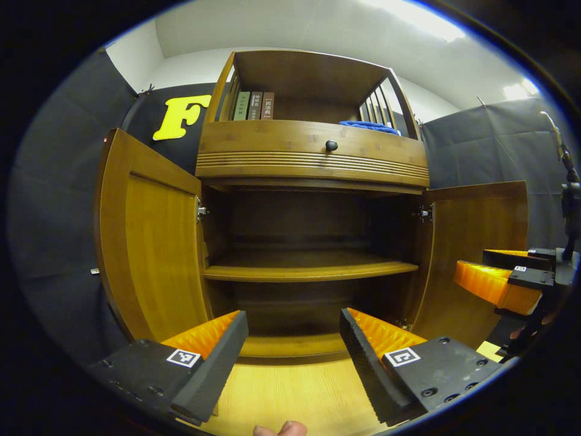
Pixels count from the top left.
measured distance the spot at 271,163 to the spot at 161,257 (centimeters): 29
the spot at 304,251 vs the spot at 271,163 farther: spot at 304,251
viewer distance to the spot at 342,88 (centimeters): 67
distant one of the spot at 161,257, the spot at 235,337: spot at 161,257
